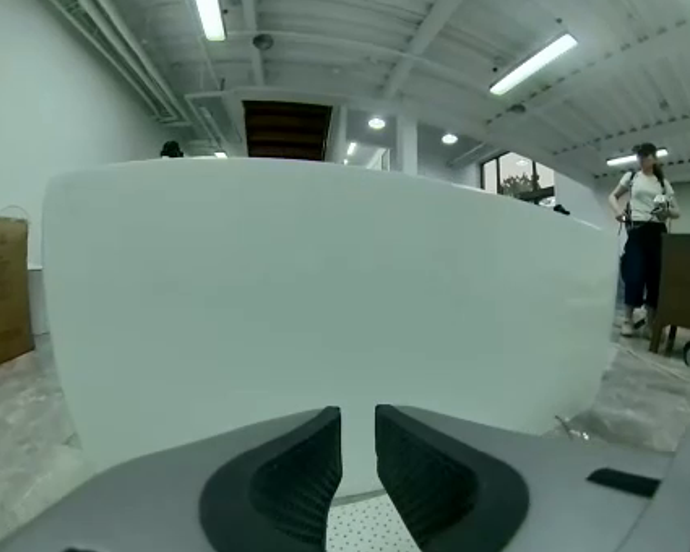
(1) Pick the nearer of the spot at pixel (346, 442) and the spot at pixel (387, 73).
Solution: The spot at pixel (346, 442).
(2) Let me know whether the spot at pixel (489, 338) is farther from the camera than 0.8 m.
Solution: Nope.
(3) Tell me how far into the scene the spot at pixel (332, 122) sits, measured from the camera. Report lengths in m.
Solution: Approximately 3.39 m.
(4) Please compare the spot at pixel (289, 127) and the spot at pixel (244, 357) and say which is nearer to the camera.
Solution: The spot at pixel (244, 357).
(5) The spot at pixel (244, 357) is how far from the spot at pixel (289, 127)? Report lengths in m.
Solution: Approximately 4.09 m.
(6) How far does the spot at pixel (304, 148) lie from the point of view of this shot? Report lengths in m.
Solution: Approximately 3.85 m.
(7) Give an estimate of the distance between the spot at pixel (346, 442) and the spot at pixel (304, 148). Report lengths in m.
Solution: Approximately 4.29 m.
